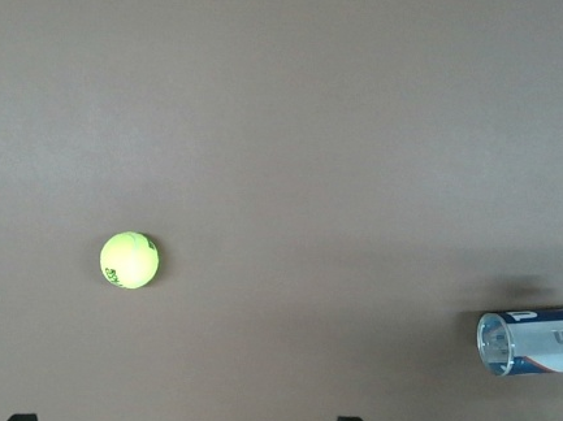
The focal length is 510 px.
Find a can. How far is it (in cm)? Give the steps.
Position in the image: (558, 343)
Endpoints: (552, 308), (555, 371)
Size in pixels = sqrt((555 - 552)**2 + (371 - 308)**2) = 63 px
Physical size ~ 7.4 cm
Distance from the camera = focal length * physical size / size in pixels = 510 * 7.4 / 63 = 59.9 cm
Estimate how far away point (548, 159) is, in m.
0.609
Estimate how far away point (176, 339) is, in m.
0.649
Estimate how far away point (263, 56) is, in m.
0.601
